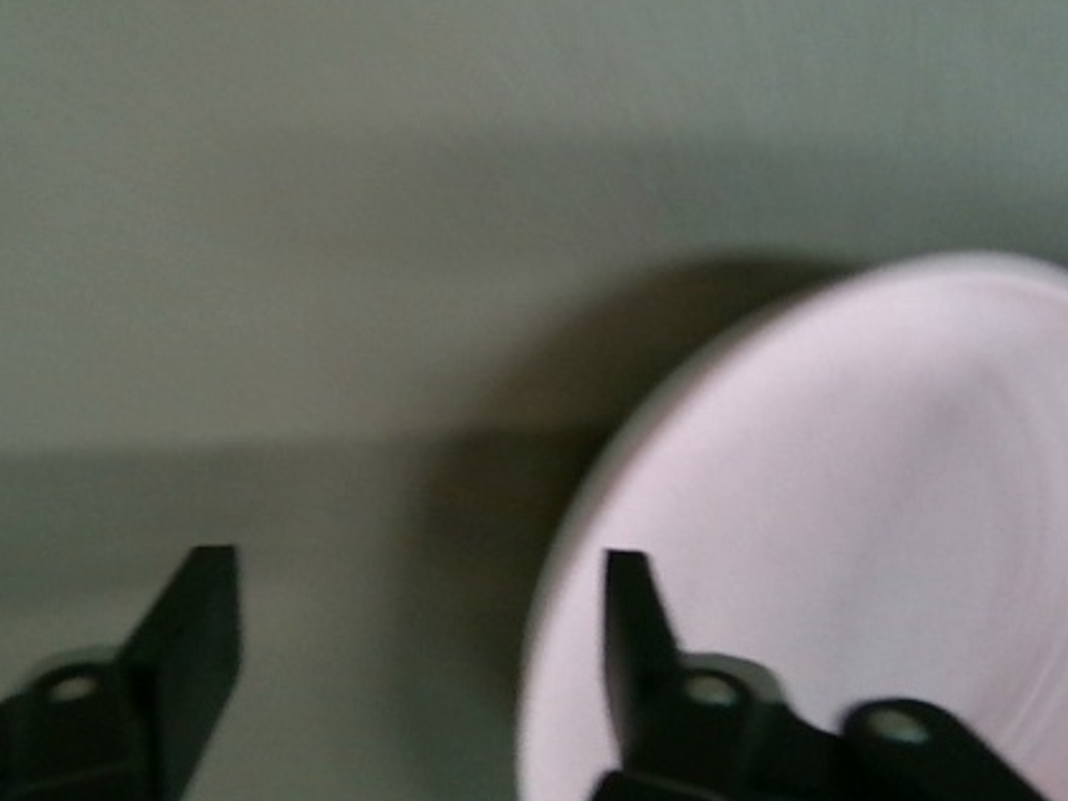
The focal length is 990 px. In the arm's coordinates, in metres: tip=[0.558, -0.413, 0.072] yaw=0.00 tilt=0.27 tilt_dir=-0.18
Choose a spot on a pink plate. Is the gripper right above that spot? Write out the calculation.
Pink plate: pixel (914, 486)
Going straight down, the gripper lands at: (354, 489)
Gap right in the image: about 0.142 m
Gap up in the image: about -0.011 m
Image right, in the arm's axes = (cos(yaw), sin(yaw)) = (cos(0.00), sin(0.00)) = (1.000, 0.000)
Image up, in the arm's axes = (-sin(yaw), cos(yaw)) = (0.000, 1.000)
Move = gap right * image right + gap up * image up = 0.142 * (1.000, 0.000) + (-0.011) * (0.000, 1.000) = (0.142, -0.011) m
Target = tip + move = (0.558, -0.413) + (0.142, -0.011) = (0.700, -0.424) m
Length of the move = sqrt(0.142^2 + (-0.011)^2) = 0.142 m
Lined up (within 0.02 m)? 0.142 >= 0.02, so no
